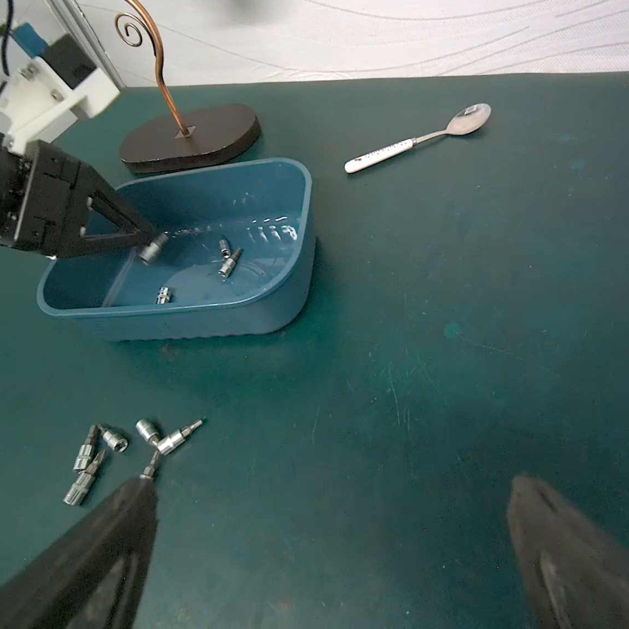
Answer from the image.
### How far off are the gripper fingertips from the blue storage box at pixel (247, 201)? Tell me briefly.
The blue storage box at pixel (247, 201) lies roughly 36.7 cm from the fingertips.

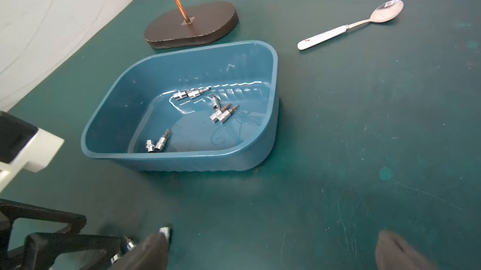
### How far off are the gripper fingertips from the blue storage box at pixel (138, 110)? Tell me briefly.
The blue storage box at pixel (138, 110) lies roughly 34.1 cm from the fingertips.

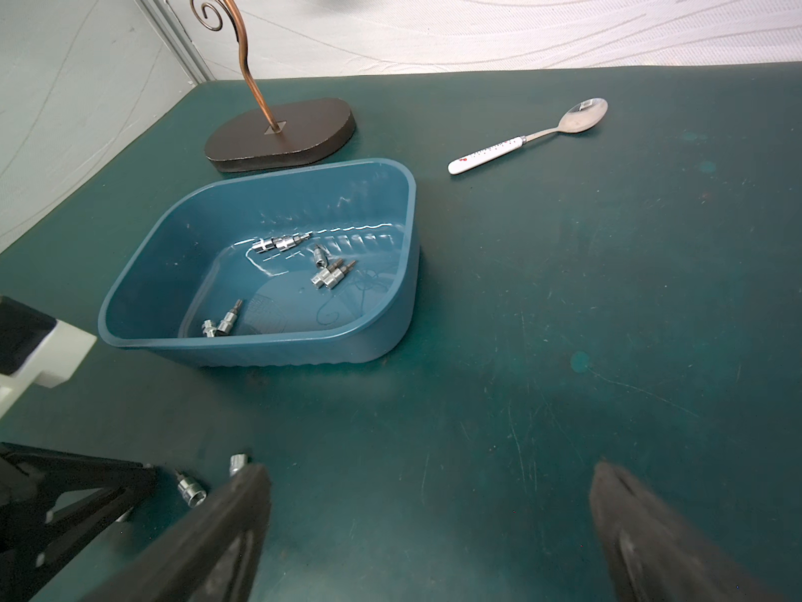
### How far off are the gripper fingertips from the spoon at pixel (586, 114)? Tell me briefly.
The spoon at pixel (586, 114) lies roughly 41.6 cm from the fingertips.

